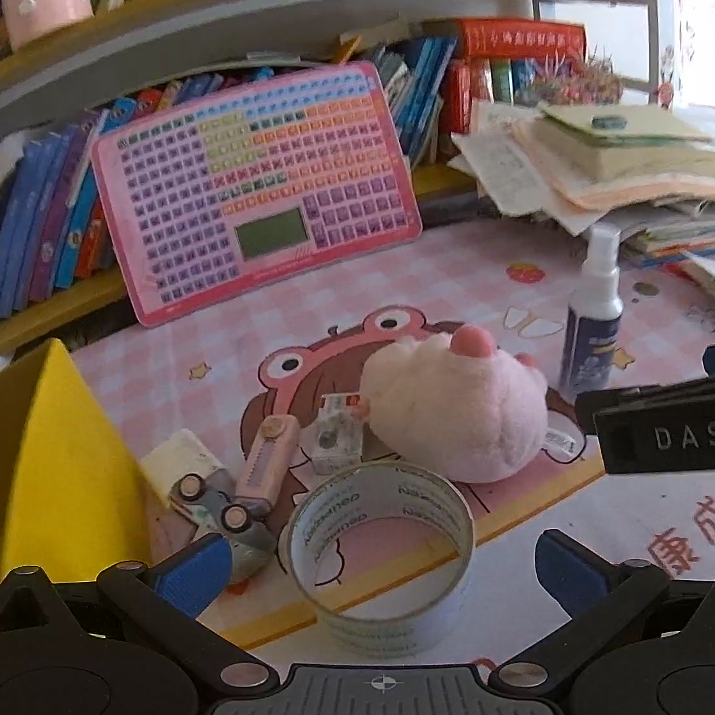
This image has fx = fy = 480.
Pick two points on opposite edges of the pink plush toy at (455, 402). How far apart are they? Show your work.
Physical size: about 10.0 cm
Edge pixels: (383, 348), (531, 460)
Apparent size = sqrt((531 - 383)^2 + (460 - 348)^2) = 186 px
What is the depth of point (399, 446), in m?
0.251
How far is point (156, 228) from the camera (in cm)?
40.7
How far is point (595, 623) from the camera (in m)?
0.071
